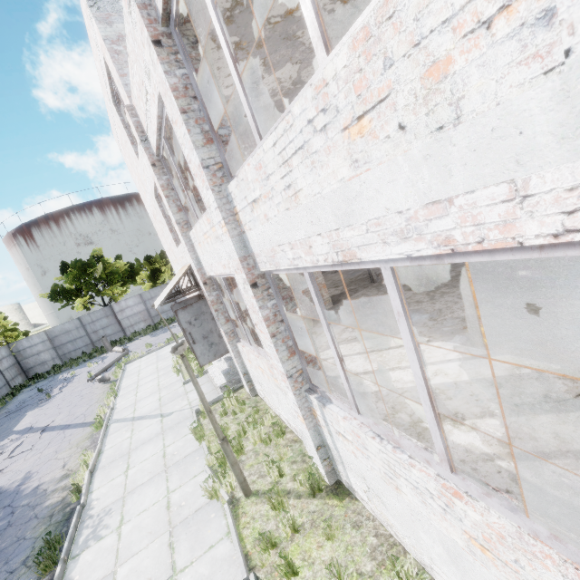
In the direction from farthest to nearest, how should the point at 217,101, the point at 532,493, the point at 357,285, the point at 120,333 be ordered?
the point at 120,333, the point at 357,285, the point at 217,101, the point at 532,493

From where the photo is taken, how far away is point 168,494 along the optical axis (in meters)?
6.52

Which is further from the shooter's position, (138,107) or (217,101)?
(138,107)

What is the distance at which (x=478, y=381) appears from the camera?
471 centimetres

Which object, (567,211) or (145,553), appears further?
(145,553)

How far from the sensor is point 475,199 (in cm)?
140

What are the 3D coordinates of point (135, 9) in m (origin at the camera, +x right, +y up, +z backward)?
(-2.05, 3.73, -3.85)

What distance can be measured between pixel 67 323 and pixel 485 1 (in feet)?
116

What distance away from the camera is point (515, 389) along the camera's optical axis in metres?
4.30

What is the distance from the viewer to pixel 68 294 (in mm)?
32094

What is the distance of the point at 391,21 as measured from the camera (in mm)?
1399

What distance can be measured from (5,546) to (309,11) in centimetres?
1144

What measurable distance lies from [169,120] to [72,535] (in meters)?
9.22

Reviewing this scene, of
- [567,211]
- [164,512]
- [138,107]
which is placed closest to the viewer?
[567,211]

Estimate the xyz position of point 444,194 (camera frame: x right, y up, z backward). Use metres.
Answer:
(0.81, 0.50, -1.52)

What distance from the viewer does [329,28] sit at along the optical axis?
5.73 m

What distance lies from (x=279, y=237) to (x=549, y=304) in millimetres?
6282

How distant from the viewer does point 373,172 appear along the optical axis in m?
1.85

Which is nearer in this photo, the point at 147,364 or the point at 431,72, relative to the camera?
the point at 431,72

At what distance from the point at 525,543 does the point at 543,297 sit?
6.11 meters

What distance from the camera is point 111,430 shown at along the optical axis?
10695 millimetres

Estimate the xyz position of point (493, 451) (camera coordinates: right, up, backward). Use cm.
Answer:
(247, -196, -352)

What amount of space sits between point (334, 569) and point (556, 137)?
17.5 ft
